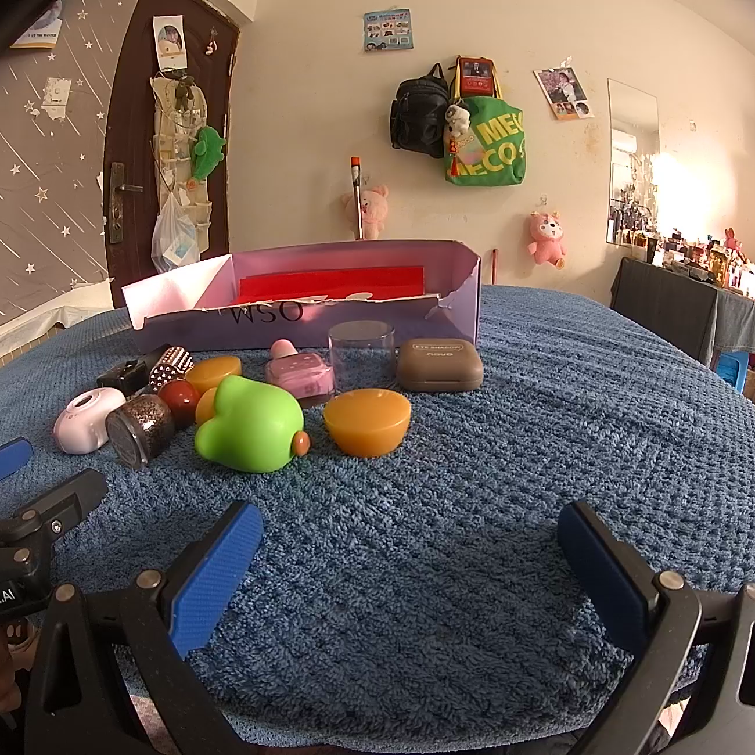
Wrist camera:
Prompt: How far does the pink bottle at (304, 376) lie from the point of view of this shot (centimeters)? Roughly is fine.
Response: 18 centimeters

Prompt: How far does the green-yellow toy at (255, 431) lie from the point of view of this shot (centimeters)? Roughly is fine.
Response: 12 centimeters

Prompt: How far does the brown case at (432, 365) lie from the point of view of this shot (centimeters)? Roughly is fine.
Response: 19 centimeters

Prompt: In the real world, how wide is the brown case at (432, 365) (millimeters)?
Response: 47 millimeters

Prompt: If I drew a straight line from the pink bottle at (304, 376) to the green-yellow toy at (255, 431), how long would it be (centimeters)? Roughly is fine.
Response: 6 centimeters

